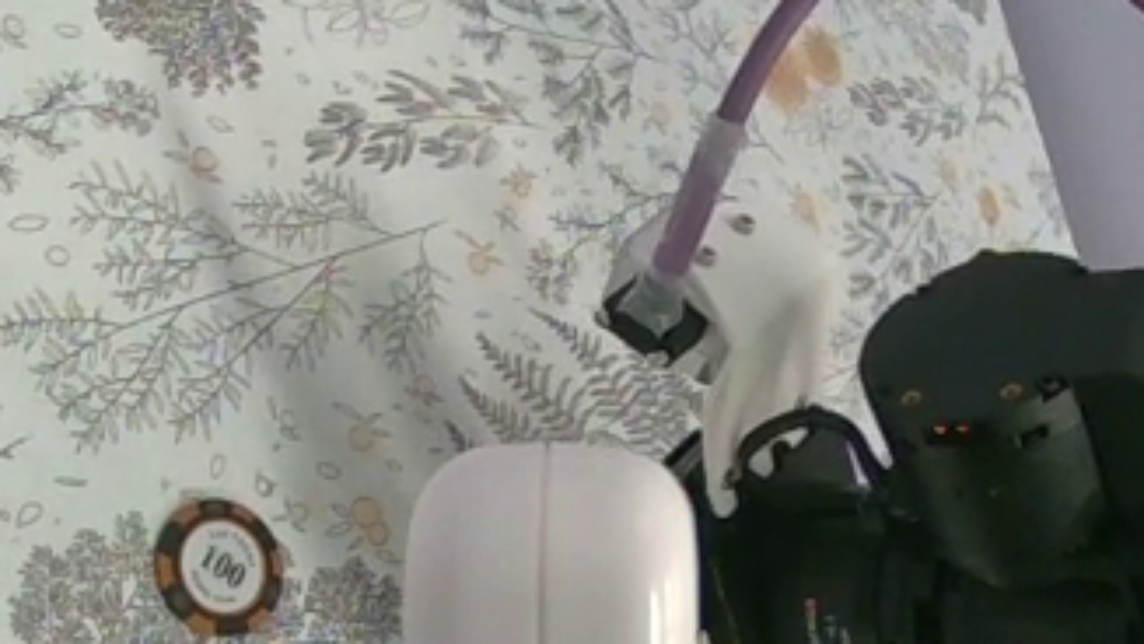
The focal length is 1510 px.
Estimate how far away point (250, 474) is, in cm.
44.4
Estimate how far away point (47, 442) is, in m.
0.401
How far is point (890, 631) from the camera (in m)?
0.388
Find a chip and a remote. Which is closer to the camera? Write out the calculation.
Chip: pixel (218, 568), depth ~ 42.9 cm
Remote: pixel (540, 614), depth ~ 8.3 cm
Depths: 8.3 < 42.9
Answer: remote
